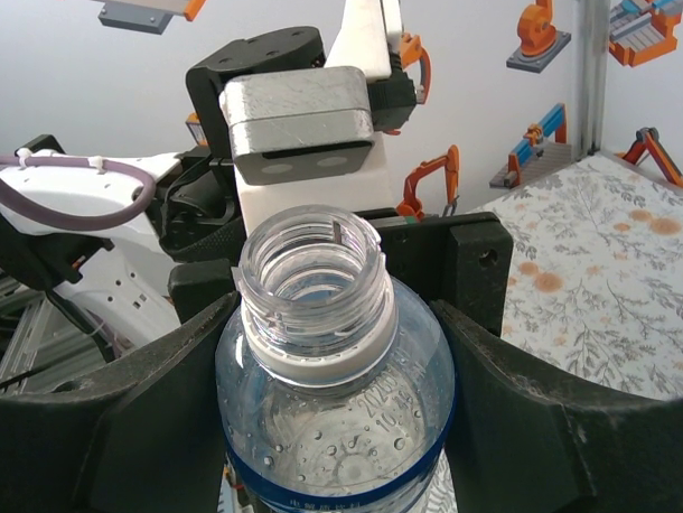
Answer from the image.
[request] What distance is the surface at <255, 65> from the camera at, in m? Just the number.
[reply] 0.190
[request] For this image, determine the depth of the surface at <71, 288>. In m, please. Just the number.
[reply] 0.426
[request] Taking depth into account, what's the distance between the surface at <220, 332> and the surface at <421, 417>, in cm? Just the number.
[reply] 5.5
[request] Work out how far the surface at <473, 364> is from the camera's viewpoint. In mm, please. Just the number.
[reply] 99
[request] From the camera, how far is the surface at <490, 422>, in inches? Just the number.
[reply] 3.5
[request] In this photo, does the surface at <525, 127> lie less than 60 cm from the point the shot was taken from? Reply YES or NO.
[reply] NO.
